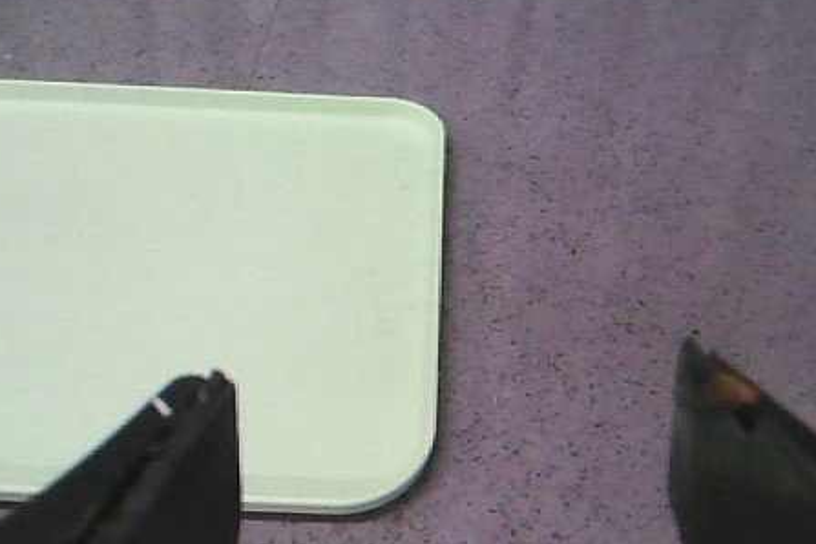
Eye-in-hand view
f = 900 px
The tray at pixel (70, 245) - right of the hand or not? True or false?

False

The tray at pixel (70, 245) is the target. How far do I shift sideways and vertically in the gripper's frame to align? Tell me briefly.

You'd move 17.5 centimetres to the left and 10.3 centimetres down.

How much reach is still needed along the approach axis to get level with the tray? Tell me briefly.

28.8 centimetres from the fingertips.

